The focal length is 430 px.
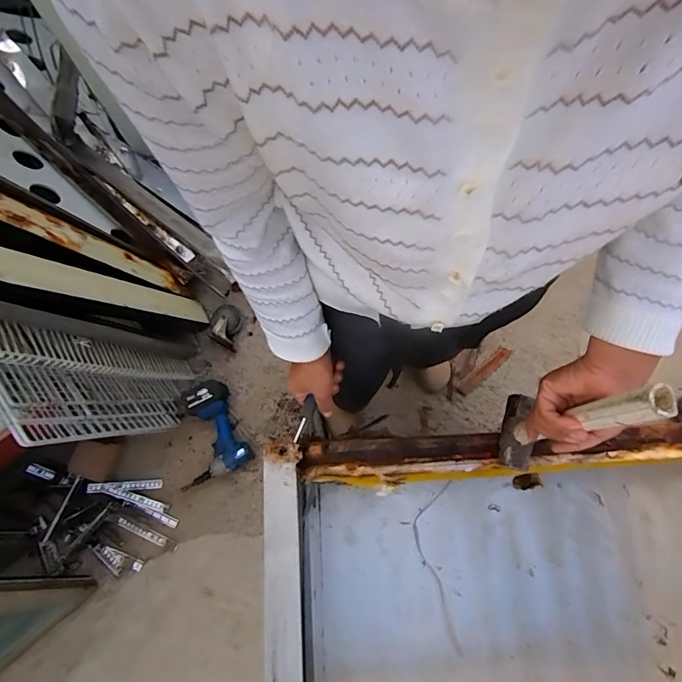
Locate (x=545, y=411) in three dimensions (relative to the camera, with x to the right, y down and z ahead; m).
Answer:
(0.208, 0.071, 0.441)

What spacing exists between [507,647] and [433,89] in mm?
1274

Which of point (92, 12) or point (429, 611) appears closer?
point (92, 12)

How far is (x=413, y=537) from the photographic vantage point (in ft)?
3.709

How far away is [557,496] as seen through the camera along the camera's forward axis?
1168 millimetres

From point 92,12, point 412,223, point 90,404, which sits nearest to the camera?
point 92,12

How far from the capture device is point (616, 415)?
0.363 meters

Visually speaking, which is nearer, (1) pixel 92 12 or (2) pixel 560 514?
(1) pixel 92 12

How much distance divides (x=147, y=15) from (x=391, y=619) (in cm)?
122.0

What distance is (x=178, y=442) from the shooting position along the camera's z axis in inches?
49.50

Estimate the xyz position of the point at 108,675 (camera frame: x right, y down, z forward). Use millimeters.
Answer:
(-553, 796, 1030)

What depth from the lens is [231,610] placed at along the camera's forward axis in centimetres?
113.5

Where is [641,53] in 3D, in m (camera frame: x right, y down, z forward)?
(0.114, -0.109, 0.164)

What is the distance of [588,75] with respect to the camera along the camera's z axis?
0.181m

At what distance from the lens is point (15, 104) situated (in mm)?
1399

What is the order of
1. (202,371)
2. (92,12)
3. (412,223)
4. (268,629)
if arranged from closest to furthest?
(92,12), (412,223), (268,629), (202,371)

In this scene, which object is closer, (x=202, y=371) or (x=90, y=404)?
(x=90, y=404)

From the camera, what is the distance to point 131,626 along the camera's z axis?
1067 millimetres

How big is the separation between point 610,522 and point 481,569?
362 millimetres

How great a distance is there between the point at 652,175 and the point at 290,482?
0.520 m

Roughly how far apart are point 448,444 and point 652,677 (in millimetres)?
1011

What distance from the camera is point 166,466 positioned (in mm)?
1240

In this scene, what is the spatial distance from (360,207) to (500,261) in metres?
0.093
